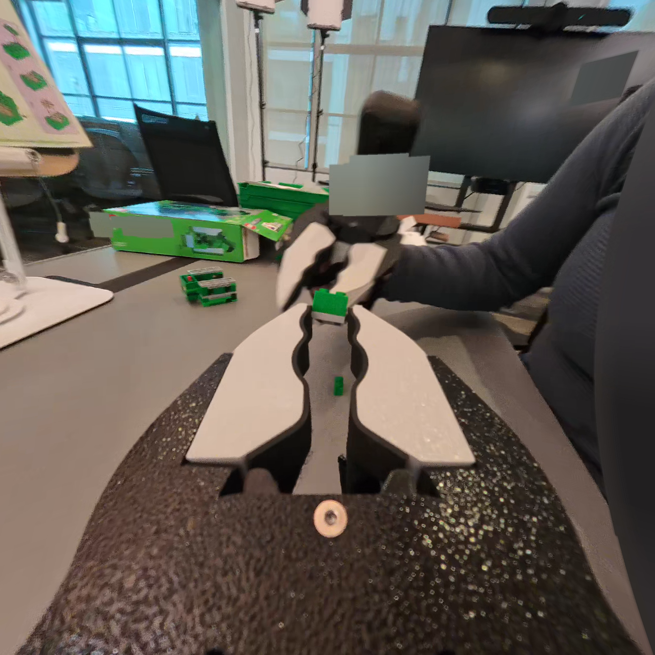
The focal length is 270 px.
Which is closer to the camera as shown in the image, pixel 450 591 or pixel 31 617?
pixel 450 591

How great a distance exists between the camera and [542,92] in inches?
85.37

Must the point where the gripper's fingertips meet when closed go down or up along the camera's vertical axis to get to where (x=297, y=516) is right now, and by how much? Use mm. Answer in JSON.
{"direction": "down", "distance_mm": 43}

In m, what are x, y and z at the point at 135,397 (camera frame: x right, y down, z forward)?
(-0.167, 0.061, 0.239)

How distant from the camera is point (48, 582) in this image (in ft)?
0.439

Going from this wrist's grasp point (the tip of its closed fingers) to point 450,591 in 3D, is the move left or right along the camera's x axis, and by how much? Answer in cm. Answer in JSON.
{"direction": "right", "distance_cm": 1.9}

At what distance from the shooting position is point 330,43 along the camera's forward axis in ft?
11.182

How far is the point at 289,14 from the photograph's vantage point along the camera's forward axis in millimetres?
3370

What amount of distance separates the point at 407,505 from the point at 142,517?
2.00 inches

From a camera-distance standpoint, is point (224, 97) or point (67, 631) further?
point (224, 97)

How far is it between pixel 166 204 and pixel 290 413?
2.380 ft

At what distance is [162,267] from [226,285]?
0.656ft

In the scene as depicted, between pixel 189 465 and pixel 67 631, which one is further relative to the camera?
pixel 189 465

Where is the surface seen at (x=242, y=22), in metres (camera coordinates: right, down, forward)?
(-1.044, -3.747, 3.371)

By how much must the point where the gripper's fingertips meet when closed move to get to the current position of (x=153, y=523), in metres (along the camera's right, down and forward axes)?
(-0.033, 0.046, -0.092)

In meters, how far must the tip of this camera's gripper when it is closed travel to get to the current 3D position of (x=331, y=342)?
0.204

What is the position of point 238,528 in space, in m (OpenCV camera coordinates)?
(-0.016, 0.035, 0.048)

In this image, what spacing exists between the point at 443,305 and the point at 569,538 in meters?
0.354

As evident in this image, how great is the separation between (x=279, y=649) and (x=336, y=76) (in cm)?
480.6

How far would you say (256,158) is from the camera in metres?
4.138

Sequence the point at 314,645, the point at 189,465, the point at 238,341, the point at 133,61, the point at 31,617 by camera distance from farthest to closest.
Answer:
the point at 133,61 → the point at 238,341 → the point at 31,617 → the point at 189,465 → the point at 314,645

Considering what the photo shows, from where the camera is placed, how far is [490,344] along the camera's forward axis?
0.380 meters

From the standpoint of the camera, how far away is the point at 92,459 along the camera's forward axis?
0.188 metres

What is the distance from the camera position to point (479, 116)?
231.5 centimetres

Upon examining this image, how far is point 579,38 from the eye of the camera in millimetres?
2000

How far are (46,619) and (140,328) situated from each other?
1.120 feet

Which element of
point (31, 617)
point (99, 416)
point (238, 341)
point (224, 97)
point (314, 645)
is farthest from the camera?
point (224, 97)
